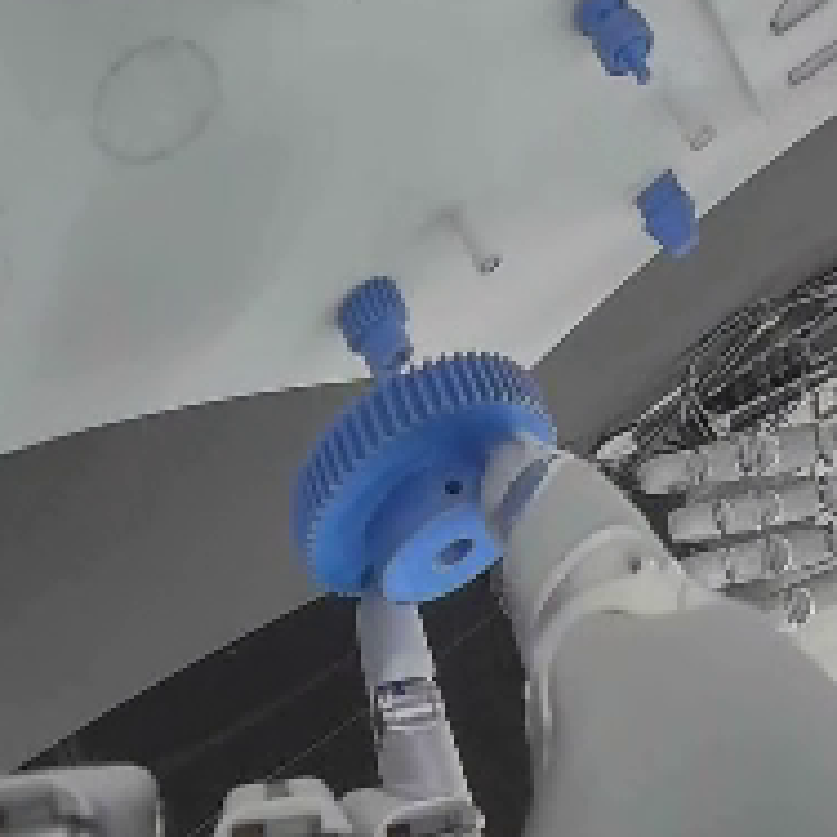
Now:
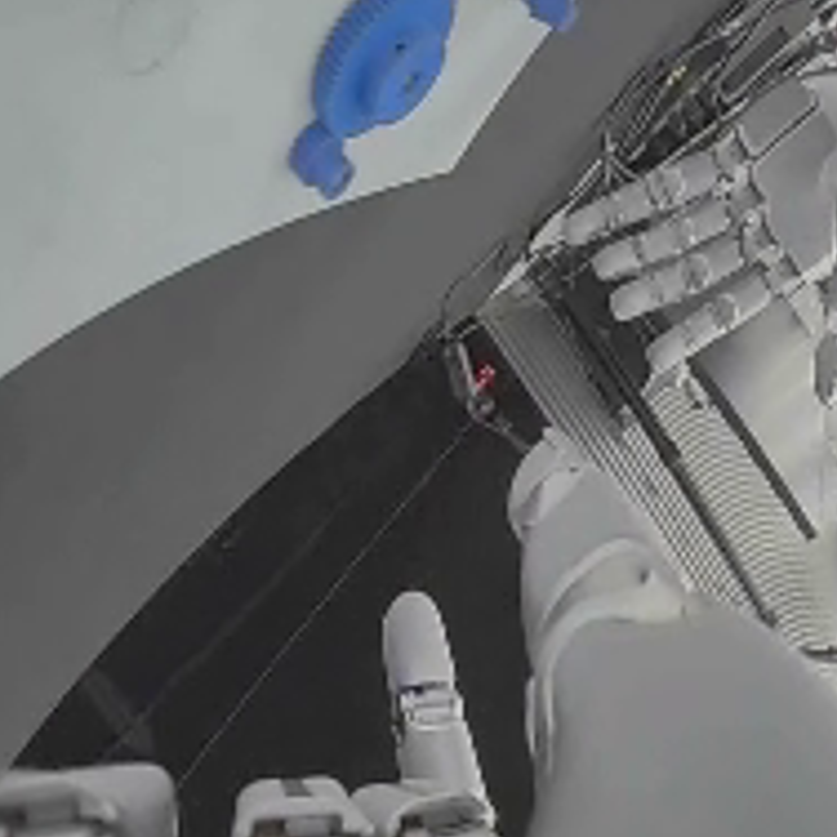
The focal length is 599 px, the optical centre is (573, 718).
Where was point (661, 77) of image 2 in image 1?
[754, 323]
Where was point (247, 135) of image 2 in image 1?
[286, 276]
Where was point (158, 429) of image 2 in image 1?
[149, 561]
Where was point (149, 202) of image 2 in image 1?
[147, 323]
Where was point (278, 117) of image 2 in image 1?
[328, 265]
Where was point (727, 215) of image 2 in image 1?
[819, 501]
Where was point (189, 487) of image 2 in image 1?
[184, 618]
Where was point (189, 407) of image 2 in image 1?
[190, 545]
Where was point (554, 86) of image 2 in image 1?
[648, 310]
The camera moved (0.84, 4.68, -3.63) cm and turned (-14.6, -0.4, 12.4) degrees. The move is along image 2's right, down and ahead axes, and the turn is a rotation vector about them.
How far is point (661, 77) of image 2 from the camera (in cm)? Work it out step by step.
Match in image 1: (754, 323)
Lens distortion: too large to triangulate
Depth ~ 46.9 cm
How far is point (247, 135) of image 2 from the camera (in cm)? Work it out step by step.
Match in image 1: (286, 276)
Lens distortion: too large to triangulate
Depth ~ 14.7 cm
